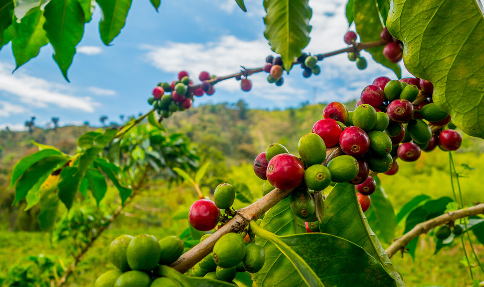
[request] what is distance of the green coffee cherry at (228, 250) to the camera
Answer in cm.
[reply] 11 centimetres
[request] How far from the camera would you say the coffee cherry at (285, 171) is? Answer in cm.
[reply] 12 centimetres
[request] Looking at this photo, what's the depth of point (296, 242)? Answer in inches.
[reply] 5 inches
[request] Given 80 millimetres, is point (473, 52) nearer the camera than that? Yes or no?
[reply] no
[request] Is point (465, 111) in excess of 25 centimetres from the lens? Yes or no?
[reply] no
